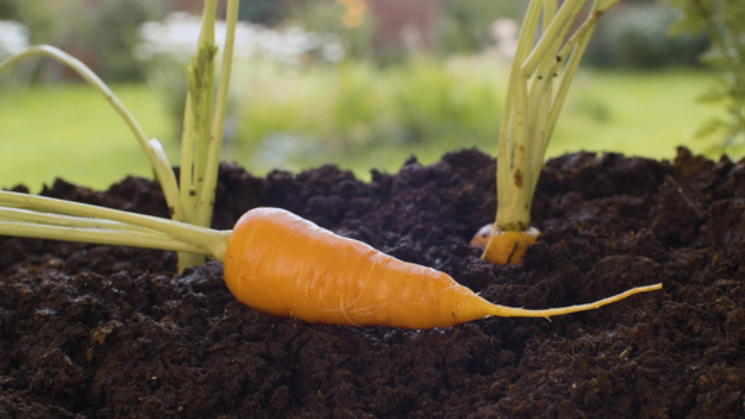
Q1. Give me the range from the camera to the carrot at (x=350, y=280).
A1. 49.9 centimeters

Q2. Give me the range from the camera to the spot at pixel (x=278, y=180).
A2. 59.5 centimeters

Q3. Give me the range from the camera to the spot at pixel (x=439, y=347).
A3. 49.1 centimeters

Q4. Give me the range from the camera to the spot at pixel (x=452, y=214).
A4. 57.2 centimeters

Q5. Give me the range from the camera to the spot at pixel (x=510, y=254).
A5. 53.6 centimeters

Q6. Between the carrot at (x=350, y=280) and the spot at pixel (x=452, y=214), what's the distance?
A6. 9.5 centimeters

